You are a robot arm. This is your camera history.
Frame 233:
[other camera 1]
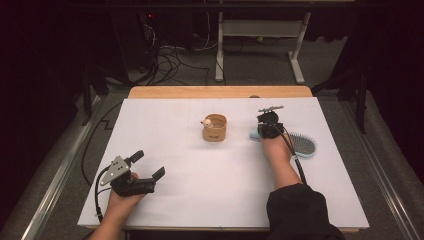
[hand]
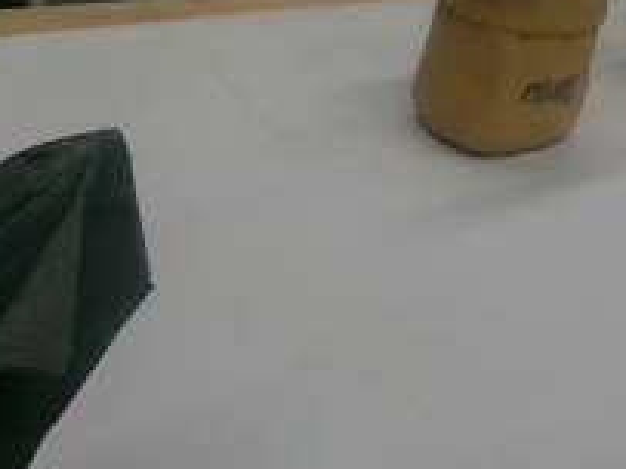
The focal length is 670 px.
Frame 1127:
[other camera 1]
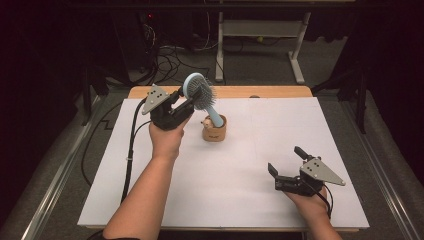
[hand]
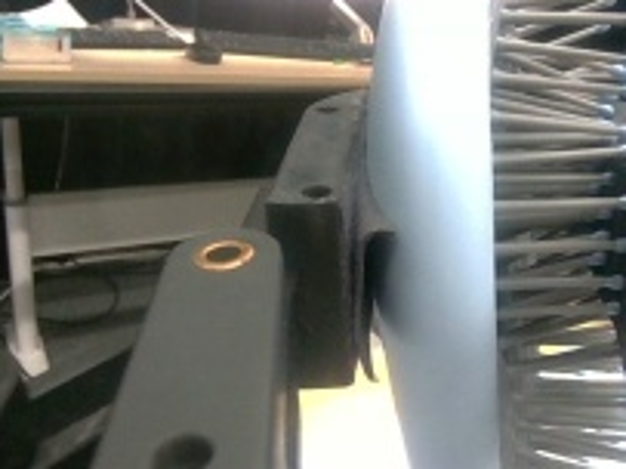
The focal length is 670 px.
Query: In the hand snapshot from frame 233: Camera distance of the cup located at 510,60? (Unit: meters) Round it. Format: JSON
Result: {"value_m": 0.27}
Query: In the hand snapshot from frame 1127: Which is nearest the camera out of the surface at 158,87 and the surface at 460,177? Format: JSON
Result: {"value": "surface at 460,177"}
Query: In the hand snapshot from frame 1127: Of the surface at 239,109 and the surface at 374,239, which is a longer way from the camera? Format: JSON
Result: {"value": "surface at 239,109"}
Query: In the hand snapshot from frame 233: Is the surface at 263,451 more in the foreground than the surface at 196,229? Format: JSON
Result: {"value": true}
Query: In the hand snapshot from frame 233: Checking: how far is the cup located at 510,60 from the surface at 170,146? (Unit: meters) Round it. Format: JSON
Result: {"value_m": 0.15}
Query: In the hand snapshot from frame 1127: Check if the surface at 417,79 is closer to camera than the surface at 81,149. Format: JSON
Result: {"value": true}
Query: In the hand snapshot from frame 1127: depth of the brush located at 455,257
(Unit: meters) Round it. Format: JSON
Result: {"value_m": 0.08}
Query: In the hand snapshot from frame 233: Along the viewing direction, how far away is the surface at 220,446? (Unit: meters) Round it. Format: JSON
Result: {"value_m": 0.17}
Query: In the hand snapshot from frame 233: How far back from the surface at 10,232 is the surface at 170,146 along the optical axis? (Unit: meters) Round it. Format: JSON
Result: {"value_m": 0.23}
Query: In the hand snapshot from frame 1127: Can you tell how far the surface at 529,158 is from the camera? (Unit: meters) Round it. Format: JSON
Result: {"value_m": 0.10}
